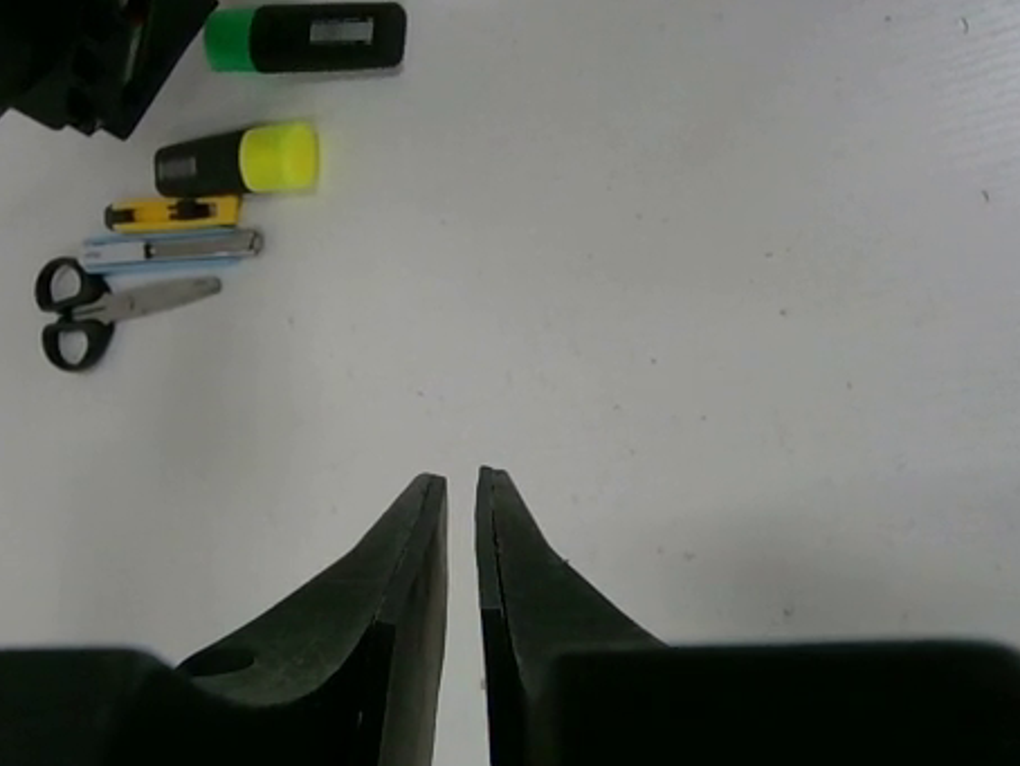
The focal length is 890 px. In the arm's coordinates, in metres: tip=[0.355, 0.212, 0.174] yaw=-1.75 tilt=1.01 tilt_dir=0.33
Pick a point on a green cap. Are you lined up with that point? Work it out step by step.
Green cap: pixel (228, 30)
Spot straight below the gripper: (783, 420)
Offset right in the picture ~ -0.218 m
Offset up in the picture ~ 0.155 m
Picture right, in the arm's axes = (cos(yaw), sin(yaw)) = (cos(-1.75), sin(-1.75)) = (-0.178, -0.984)
Picture up, in the arm's axes = (-sin(yaw), cos(yaw)) = (0.984, -0.178)
Move = offset right * picture right + offset up * picture up = -0.218 * (-0.178, -0.984) + 0.155 * (0.984, -0.178) = (0.191, 0.187) m
New position = tip + move = (0.355, 0.212) + (0.191, 0.187) = (0.546, 0.399) m
Length of the move = sqrt(0.191**2 + 0.187**2) = 0.267 m
Lined up (within 0.02 m)? 0.267 >= 0.02, so no
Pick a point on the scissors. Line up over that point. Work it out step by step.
Scissors: pixel (82, 302)
Spot straight below the gripper: (783, 420)
Offset right in the picture ~ -0.379 m
Offset up in the picture ~ 0.048 m
Picture right, in the arm's axes = (cos(yaw), sin(yaw)) = (cos(-1.75), sin(-1.75)) = (-0.178, -0.984)
Picture up, in the arm's axes = (-sin(yaw), cos(yaw)) = (0.984, -0.178)
Move = offset right * picture right + offset up * picture up = -0.379 * (-0.178, -0.984) + 0.048 * (0.984, -0.178) = (0.115, 0.364) m
New position = tip + move = (0.355, 0.212) + (0.115, 0.364) = (0.470, 0.576) m
Length of the move = sqrt(0.115**2 + 0.364**2) = 0.382 m
Lined up already (within 0.02 m)? 0.382 >= 0.02, so no
